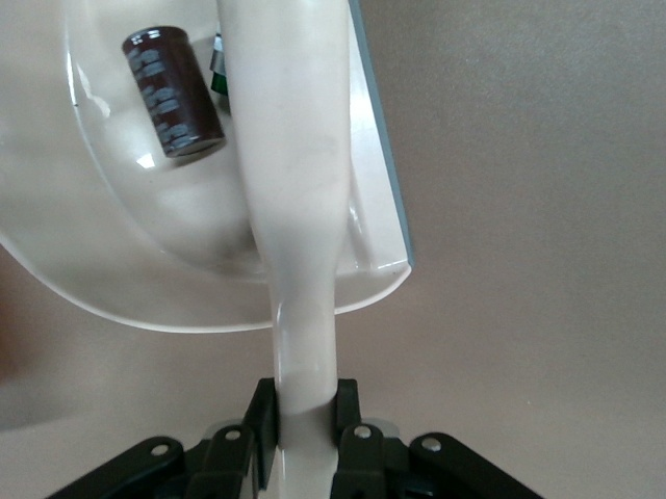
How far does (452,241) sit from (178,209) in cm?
14.6

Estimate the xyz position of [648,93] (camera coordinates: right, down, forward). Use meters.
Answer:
(0.139, -0.070, 0.177)

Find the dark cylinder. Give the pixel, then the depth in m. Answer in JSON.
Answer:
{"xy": [172, 94], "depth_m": 0.180}

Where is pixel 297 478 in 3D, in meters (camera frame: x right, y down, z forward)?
(-0.014, 0.081, 0.142)

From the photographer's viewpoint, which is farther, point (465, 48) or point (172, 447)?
point (465, 48)

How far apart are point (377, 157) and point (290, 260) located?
8.7 centimetres

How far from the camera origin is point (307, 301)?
0.453 ft

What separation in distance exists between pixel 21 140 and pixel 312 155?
152 millimetres

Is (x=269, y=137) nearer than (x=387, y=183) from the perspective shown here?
Yes

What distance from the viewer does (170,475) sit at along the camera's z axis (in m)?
0.10

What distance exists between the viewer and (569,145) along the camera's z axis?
18.6cm

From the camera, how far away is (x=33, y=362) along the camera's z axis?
266 mm

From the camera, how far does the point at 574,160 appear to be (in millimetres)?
188

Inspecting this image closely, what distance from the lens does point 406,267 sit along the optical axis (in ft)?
0.69

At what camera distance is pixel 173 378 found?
0.25m

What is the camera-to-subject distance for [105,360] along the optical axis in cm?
25.7

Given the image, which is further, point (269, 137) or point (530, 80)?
point (530, 80)
